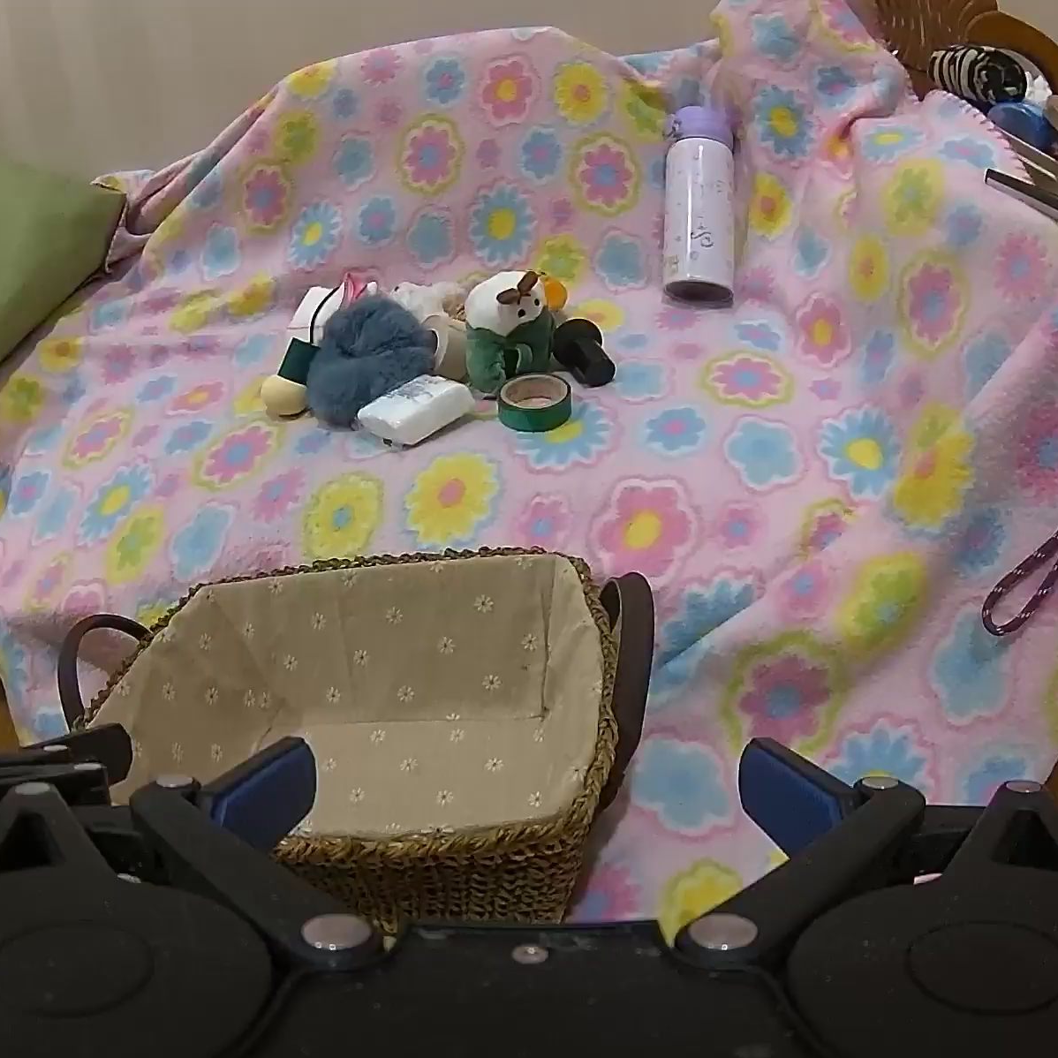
> Grasp planning: width of the plush toy @ (509,316), in millimetres? Number only.
59
> How far apart, point to point, are the plush toy @ (509,316) and the basket @ (464,699), in millimetres? Number only.
248
> How far off is the basket @ (464,699) from whoever took this picture, in millimetres? Number only.
368
